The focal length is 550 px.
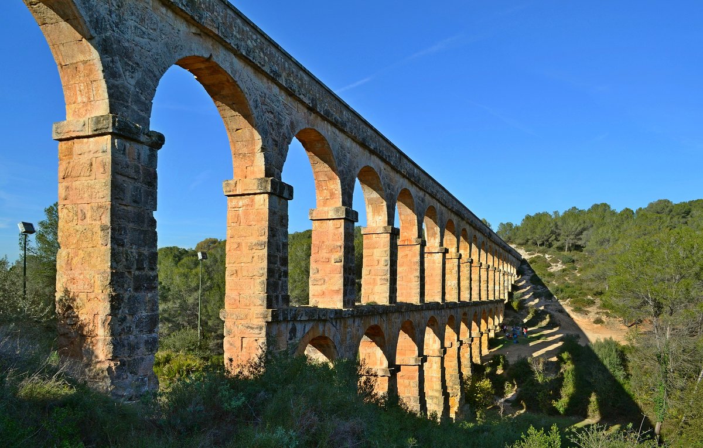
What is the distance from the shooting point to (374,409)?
724 cm

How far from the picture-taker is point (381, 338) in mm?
12055

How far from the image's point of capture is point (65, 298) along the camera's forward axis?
5.30 m

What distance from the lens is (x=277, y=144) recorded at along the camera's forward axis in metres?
8.38

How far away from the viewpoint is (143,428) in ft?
14.6

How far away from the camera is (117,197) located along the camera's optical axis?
17.1 feet

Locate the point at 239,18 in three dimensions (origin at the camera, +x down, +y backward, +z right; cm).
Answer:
(-283, -753, -154)

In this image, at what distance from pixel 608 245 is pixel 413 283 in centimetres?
3686

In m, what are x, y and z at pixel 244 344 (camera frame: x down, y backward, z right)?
(1.72, -7.84, -1.53)

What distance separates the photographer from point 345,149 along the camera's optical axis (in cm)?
1077

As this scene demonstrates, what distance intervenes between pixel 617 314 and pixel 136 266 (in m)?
27.5

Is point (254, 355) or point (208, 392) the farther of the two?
point (254, 355)

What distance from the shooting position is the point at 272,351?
7.25 metres

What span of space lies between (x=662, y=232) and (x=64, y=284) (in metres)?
26.2

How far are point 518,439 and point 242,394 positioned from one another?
8.17 meters

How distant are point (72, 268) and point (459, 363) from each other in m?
16.6

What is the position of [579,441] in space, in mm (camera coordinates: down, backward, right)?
(6036, -15203, 6337)

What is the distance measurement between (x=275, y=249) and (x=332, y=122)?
311 centimetres

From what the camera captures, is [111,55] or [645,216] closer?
[111,55]

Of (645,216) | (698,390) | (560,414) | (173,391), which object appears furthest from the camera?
(645,216)

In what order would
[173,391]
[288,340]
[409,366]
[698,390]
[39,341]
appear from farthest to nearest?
[698,390] → [409,366] → [288,340] → [39,341] → [173,391]

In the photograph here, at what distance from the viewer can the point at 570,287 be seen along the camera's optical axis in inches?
1634
